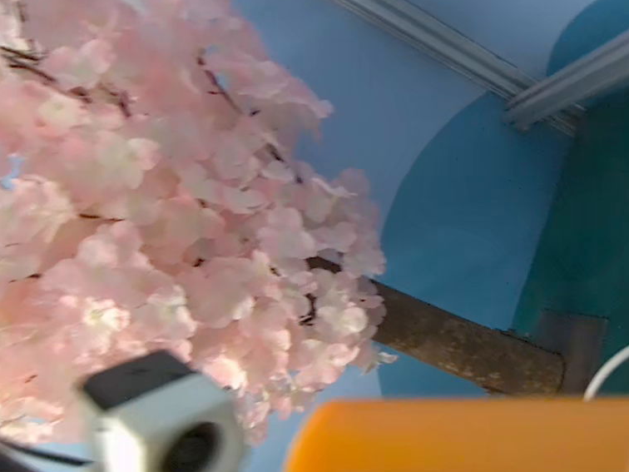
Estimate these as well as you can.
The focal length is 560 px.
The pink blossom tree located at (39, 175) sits 45cm from the camera.
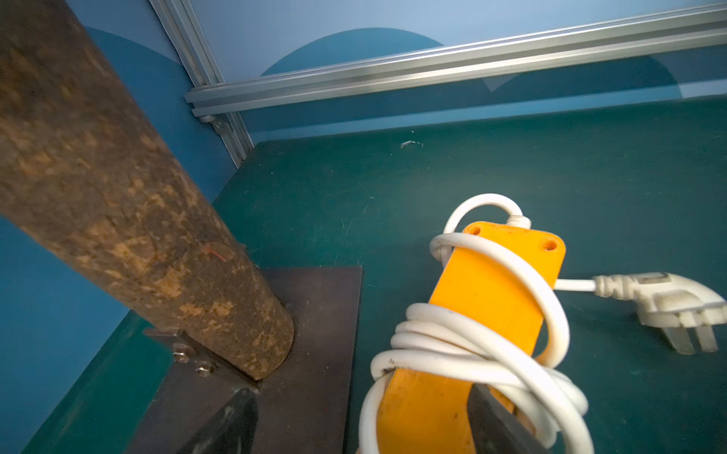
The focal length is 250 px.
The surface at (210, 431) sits 7cm from the camera.
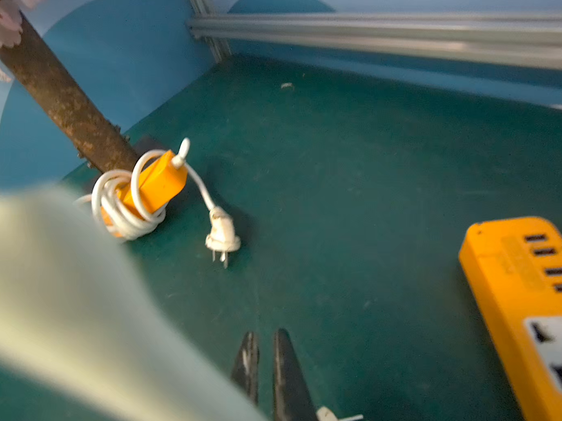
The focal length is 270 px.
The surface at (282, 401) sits 7cm from the camera.
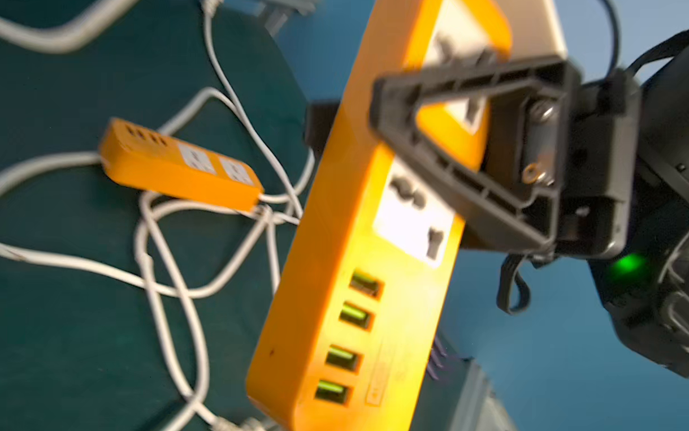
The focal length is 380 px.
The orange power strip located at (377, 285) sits 12cm from the camera.
